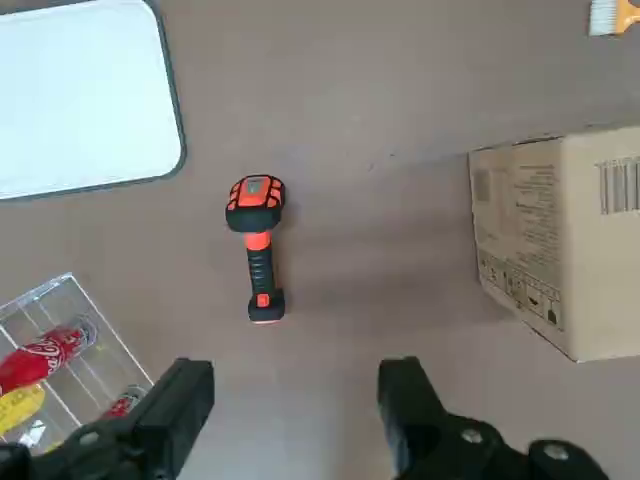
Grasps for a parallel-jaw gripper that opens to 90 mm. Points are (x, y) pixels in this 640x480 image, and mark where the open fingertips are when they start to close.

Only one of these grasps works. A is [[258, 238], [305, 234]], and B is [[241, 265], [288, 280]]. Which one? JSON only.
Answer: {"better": "B", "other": "finger_hits_object"}

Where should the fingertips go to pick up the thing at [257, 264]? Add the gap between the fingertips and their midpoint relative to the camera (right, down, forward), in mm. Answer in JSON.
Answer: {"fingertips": [[242, 251], [281, 245]], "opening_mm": 53, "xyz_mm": [-82, 6, 520]}

